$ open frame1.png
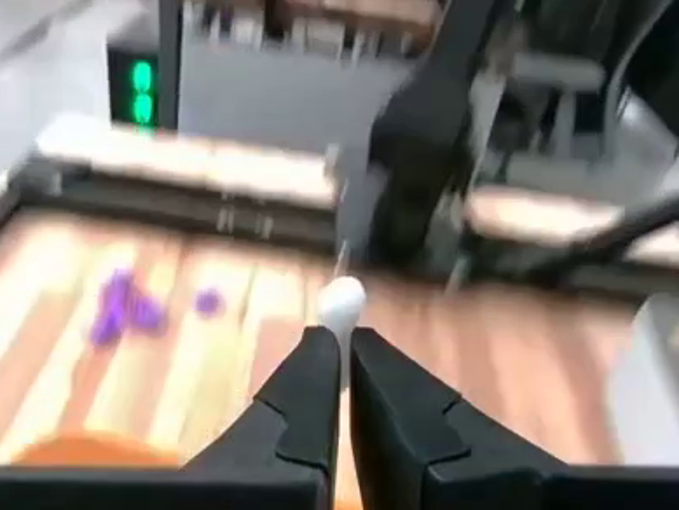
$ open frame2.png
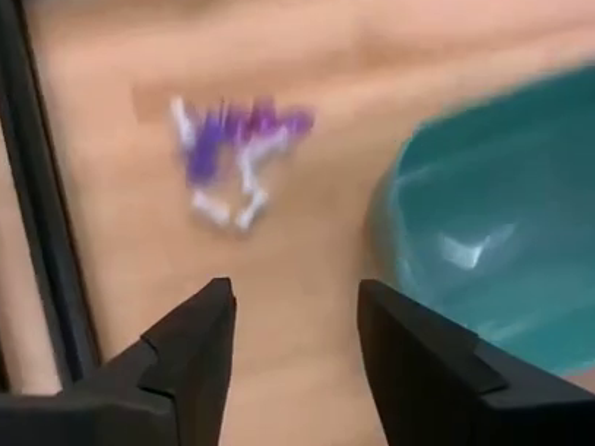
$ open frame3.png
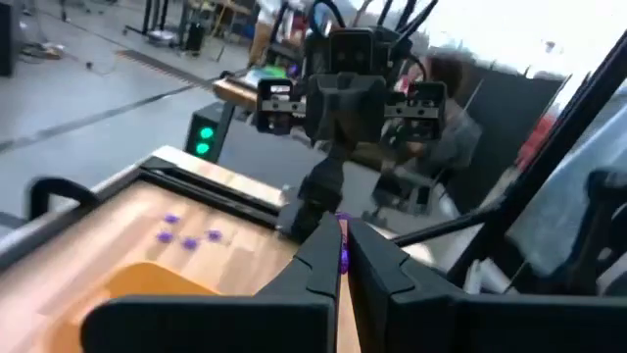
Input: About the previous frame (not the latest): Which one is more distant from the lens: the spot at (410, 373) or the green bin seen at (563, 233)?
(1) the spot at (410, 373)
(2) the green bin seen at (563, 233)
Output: 2
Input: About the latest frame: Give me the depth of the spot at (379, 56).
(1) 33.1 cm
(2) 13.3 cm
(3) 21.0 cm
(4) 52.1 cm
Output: 1
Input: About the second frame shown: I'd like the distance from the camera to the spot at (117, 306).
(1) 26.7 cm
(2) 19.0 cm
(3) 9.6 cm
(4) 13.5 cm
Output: 1
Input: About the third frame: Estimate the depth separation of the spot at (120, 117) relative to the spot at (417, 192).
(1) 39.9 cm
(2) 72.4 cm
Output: 2
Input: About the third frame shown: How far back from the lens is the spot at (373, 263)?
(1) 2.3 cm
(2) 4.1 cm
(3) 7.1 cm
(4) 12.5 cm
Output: 3
